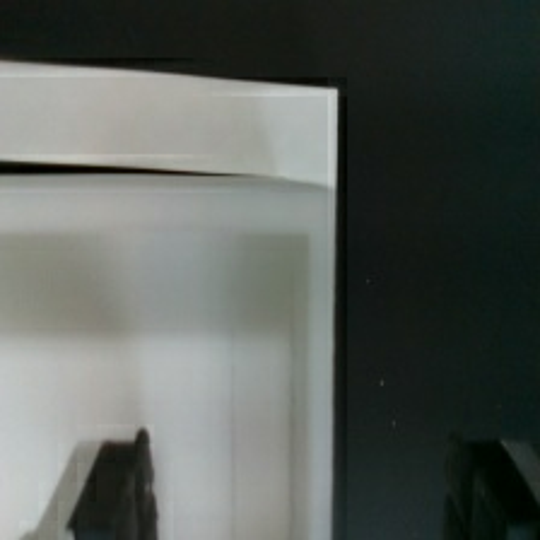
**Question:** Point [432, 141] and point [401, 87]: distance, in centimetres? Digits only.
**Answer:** 2.1

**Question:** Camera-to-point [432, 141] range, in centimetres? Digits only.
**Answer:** 18.5

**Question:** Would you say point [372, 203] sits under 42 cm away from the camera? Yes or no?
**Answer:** Yes

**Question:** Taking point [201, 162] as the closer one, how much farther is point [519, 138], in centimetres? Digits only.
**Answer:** 4.1

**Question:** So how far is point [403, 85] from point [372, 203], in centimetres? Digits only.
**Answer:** 3.4

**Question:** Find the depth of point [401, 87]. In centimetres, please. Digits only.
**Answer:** 18.1

